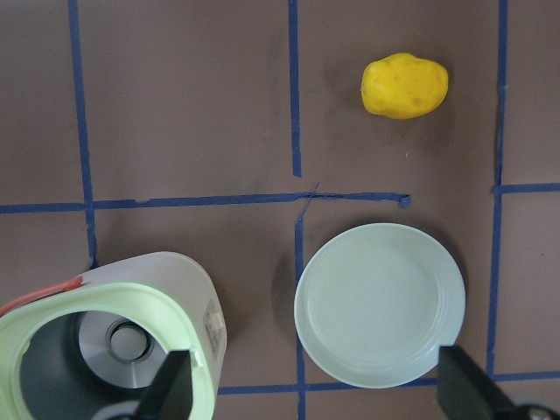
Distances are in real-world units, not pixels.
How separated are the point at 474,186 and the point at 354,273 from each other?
174 millimetres

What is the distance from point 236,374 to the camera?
1.648 ft

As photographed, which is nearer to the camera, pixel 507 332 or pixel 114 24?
pixel 114 24

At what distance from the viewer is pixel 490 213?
48.0 centimetres

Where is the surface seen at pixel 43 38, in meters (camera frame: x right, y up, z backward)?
(-0.268, 0.187, -0.445)

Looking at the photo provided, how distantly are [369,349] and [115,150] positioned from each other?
382 millimetres

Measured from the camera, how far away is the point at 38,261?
0.480 m

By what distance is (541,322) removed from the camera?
1.638 ft

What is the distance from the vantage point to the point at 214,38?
1.472ft

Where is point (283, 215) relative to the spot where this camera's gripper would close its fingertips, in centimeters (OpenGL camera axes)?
(-1.2, 5.0, -31.7)

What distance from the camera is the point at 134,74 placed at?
0.452m

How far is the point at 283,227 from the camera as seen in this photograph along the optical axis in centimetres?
47.9

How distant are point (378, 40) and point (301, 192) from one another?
190 mm

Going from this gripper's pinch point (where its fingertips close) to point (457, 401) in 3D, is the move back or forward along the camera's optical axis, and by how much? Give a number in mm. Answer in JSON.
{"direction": "back", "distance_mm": 28}

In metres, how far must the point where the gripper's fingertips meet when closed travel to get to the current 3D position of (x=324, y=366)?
0.342

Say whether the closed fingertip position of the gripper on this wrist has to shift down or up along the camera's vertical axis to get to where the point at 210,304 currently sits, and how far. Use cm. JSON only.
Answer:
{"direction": "down", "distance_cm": 3.8}

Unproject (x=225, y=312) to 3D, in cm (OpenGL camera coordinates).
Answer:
(-7.3, -12.8, -49.1)

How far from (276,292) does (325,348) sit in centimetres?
8.8

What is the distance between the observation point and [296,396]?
0.507 m

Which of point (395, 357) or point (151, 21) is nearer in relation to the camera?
point (151, 21)

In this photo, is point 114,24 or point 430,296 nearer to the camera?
point 114,24

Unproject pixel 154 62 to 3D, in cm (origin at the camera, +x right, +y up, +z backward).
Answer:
(-14.6, 16.2, -45.1)

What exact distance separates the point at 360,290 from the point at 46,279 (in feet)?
1.230

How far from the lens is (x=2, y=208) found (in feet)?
1.544

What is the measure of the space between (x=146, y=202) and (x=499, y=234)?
42.0cm
